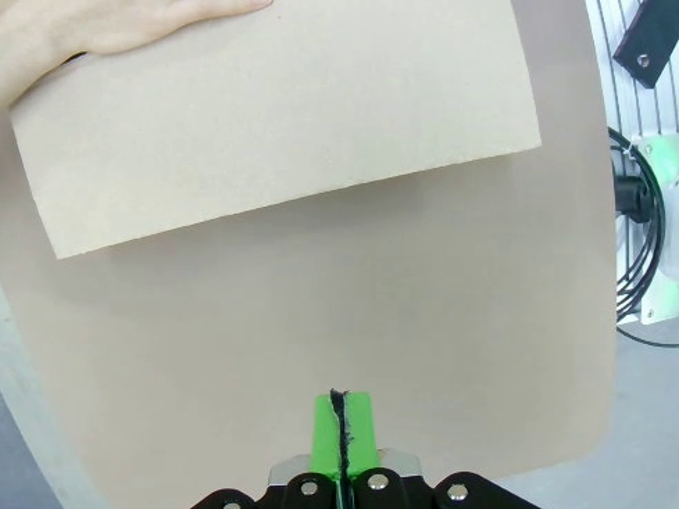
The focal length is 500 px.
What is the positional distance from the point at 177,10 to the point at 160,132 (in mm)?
76

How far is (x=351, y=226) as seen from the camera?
412 mm

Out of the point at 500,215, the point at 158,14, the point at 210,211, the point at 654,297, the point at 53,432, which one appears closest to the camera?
the point at 158,14

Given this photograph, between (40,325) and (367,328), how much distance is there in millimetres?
330

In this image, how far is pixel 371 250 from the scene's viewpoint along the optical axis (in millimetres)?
417

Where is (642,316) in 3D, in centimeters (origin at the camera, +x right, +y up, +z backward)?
(38.9, -7.4, -56.0)

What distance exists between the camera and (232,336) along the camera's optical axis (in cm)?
44.4

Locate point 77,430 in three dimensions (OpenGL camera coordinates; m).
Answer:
(-0.293, -0.196, -0.486)

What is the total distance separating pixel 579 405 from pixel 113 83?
49.8 centimetres

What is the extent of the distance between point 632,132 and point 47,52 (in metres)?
0.577

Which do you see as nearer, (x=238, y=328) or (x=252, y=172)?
(x=252, y=172)

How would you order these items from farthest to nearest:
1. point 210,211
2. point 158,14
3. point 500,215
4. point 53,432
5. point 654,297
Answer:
point 53,432 > point 654,297 > point 500,215 > point 210,211 > point 158,14

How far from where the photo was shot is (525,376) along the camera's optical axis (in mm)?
448

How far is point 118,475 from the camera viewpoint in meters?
0.503

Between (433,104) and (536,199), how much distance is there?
6.61 inches

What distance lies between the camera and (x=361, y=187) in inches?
15.92

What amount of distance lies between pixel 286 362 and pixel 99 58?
0.302 meters

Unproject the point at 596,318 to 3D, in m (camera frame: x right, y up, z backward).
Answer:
(0.242, -0.057, -0.429)

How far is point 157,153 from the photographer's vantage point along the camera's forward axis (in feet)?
0.958

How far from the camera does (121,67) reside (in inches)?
10.99

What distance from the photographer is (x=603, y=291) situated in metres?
0.421

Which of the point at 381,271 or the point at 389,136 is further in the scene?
the point at 381,271

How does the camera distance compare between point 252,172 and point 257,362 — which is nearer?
point 252,172
